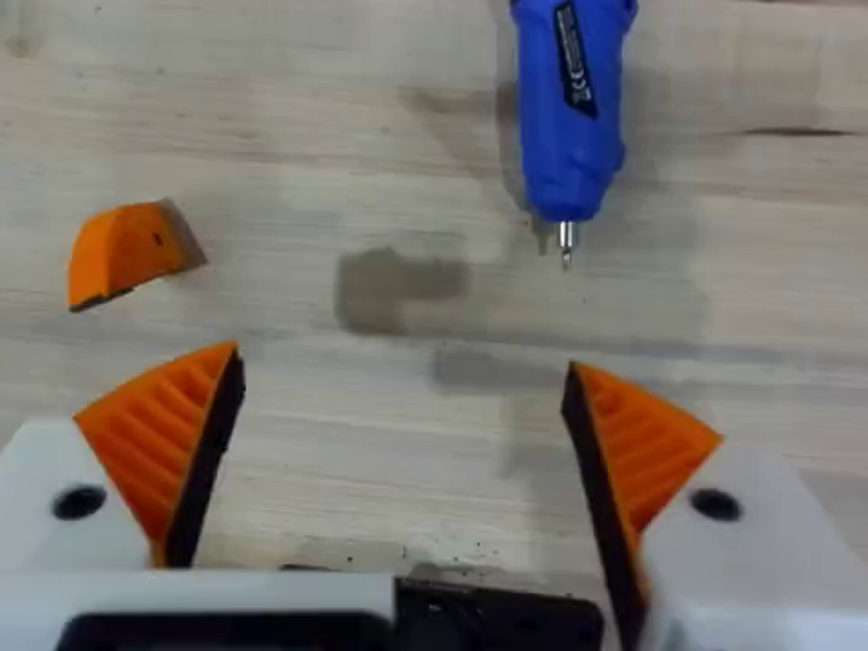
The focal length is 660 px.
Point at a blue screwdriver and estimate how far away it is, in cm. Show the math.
Location: (570, 29)
Edges: (521, 134), (619, 134)
Apparent size = 619 − 521 = 98 px
Physical size ≈ 4.4 cm
Distance = focal length × physical size / apparent size = 660 × 4.4 / 98 = 29.6 cm
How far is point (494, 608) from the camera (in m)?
0.392
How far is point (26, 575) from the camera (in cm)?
10.7
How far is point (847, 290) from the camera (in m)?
0.343
